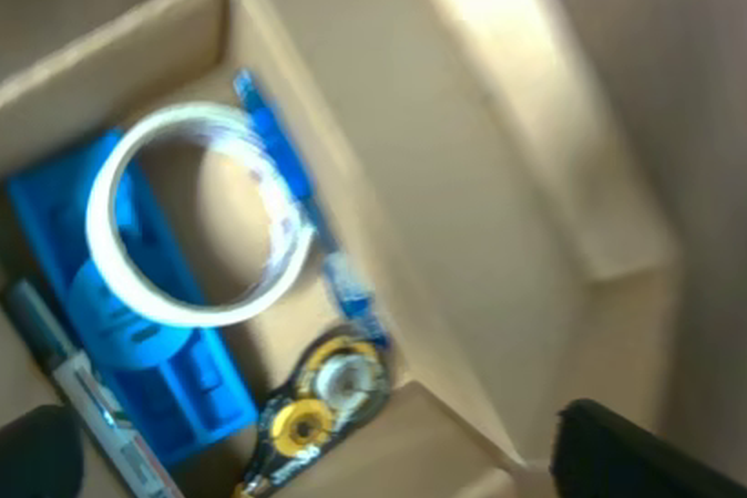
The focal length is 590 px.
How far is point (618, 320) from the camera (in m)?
0.256
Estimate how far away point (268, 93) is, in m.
0.229
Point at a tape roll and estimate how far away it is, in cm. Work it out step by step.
Position in the image: (214, 124)
Endpoints: (135, 127), (245, 318)
Size in the image = sqrt((245 - 135)^2 + (318 - 127)^2) = 220 px
True size ≈ 8.6 cm
Distance from the camera = focal length * true size / size in the image = 590 * 8.6 / 220 = 23.1 cm
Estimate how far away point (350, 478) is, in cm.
24.3
